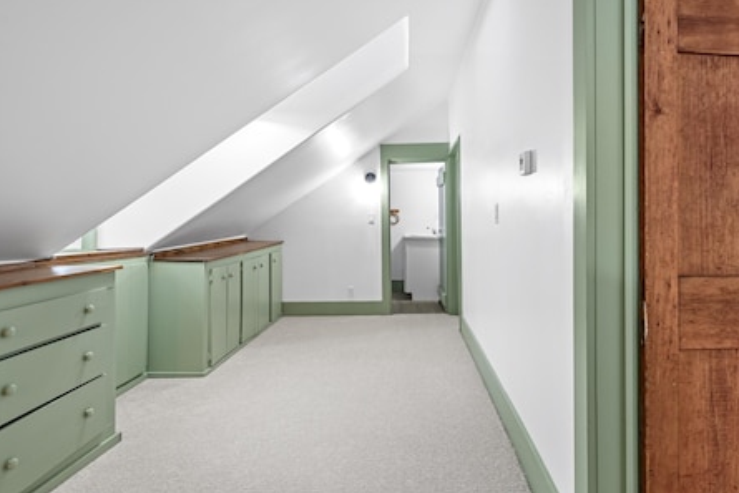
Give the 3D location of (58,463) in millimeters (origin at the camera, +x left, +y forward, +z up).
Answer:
(1274, 2319, -889)

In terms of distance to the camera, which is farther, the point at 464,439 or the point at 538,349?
the point at 464,439

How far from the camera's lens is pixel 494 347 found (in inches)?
125

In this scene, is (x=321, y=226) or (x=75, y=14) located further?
(x=321, y=226)

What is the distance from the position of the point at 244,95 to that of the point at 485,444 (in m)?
2.08

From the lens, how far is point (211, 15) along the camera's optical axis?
6.20 ft

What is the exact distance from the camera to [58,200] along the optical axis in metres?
2.38

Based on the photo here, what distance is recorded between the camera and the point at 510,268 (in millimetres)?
2616

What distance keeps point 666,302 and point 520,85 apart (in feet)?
4.08

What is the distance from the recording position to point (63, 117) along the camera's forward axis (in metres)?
1.86

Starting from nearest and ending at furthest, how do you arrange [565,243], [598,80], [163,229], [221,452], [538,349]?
[598,80] < [565,243] < [538,349] < [221,452] < [163,229]

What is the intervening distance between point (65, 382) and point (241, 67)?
1547 millimetres

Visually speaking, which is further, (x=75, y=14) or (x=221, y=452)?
(x=221, y=452)

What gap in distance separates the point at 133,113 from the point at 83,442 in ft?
4.83

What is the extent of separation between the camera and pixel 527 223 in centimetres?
221

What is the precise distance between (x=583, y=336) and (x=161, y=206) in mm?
3075

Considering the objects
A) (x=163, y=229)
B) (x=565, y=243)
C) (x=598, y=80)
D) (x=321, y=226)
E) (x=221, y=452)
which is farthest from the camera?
(x=321, y=226)

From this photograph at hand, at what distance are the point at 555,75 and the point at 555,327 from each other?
0.85m

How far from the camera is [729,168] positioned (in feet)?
4.61

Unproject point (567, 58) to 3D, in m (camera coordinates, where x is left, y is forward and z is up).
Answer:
(-0.61, 1.57, 0.58)

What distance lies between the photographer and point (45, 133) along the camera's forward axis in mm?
1879

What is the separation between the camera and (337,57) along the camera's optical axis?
2984mm

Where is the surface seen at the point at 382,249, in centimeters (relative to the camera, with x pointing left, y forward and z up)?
(-17, 619, -3)
